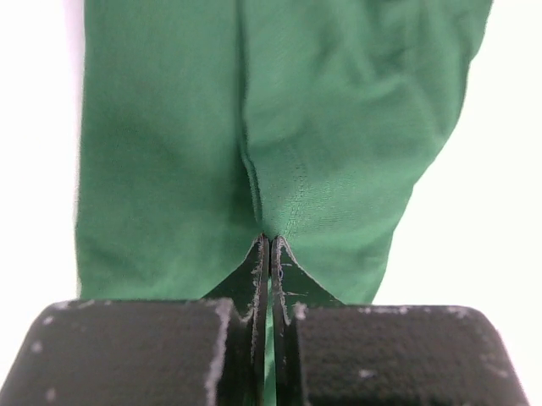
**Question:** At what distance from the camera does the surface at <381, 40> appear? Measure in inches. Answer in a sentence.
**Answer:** Measured from the camera, the surface at <381, 40> is 7.1 in away.

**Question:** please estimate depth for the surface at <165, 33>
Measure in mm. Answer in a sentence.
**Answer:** The surface at <165, 33> has a depth from the camera of 128 mm.

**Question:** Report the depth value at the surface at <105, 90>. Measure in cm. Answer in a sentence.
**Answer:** Relative to the camera, the surface at <105, 90> sits at a depth of 12.4 cm.

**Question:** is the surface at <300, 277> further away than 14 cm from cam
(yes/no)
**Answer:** No

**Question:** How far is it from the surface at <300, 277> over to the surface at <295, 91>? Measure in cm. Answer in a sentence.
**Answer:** The direct distance between the surface at <300, 277> and the surface at <295, 91> works out to 10.1 cm.

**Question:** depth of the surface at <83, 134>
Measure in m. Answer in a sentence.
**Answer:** The z-distance from the camera to the surface at <83, 134> is 0.126 m.

